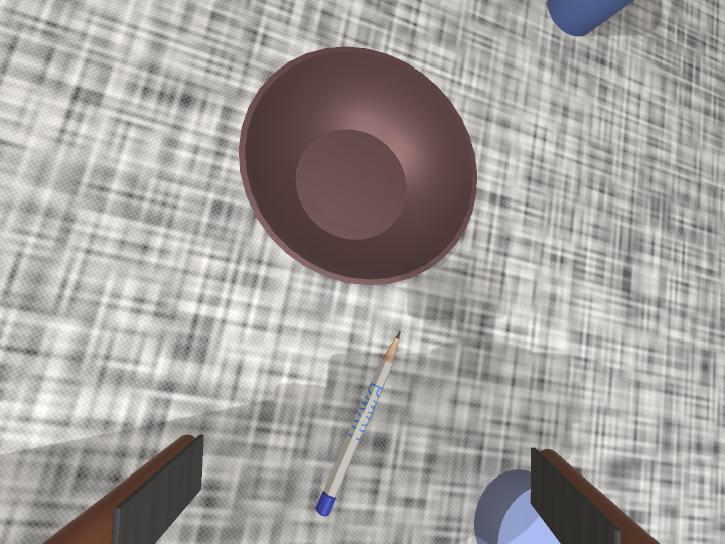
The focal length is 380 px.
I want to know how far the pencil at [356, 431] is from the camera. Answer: About 21.6 cm from the camera.
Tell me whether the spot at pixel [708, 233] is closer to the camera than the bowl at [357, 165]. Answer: No
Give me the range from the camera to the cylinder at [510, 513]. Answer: Its depth is about 21.7 cm.
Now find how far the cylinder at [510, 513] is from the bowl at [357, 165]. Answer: That's roughly 22.1 cm.
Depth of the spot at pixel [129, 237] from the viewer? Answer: Close to 20.6 cm.
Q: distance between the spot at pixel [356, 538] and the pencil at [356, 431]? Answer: That's roughly 6.1 cm.
